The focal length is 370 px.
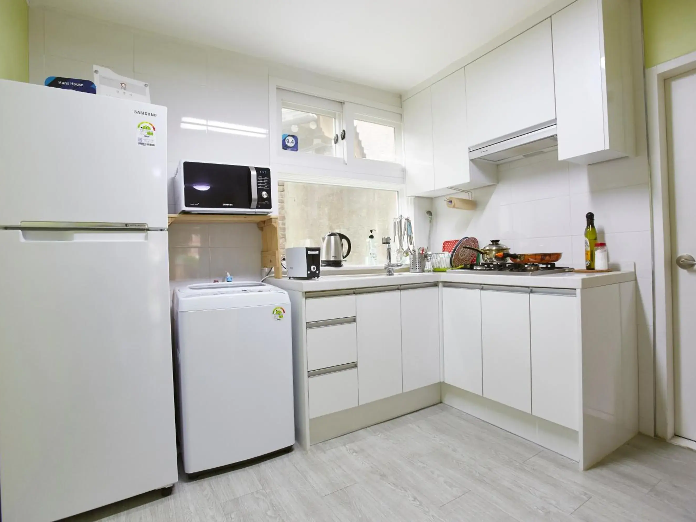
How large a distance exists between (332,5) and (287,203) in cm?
129

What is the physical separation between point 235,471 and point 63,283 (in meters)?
1.19

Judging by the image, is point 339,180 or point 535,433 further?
point 339,180

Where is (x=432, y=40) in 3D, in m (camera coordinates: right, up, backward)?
(0.56, 1.46, -2.46)

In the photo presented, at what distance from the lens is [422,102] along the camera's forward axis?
3074mm

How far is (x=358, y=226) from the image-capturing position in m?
3.20

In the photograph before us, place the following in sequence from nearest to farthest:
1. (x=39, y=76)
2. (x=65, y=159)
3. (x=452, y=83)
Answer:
(x=65, y=159) < (x=39, y=76) < (x=452, y=83)

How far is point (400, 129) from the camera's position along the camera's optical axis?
3.35 m

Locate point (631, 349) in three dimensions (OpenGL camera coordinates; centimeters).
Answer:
(158, -49, -208)

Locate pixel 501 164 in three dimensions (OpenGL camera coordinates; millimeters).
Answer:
(1149, 725, -2781)

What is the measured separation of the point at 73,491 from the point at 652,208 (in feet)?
10.1

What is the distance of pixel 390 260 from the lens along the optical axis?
9.81 feet

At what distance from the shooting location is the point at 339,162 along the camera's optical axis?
9.76 ft

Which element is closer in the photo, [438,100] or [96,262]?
[96,262]

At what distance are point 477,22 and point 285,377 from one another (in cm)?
239

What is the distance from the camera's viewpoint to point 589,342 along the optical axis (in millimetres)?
1782

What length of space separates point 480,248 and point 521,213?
376mm

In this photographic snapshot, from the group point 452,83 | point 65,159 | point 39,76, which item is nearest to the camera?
point 65,159

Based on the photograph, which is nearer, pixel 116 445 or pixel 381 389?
pixel 116 445

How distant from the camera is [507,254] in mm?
2328

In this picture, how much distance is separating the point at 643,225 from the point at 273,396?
2217 mm

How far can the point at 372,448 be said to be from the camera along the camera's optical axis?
205 cm

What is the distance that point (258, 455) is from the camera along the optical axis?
1890mm
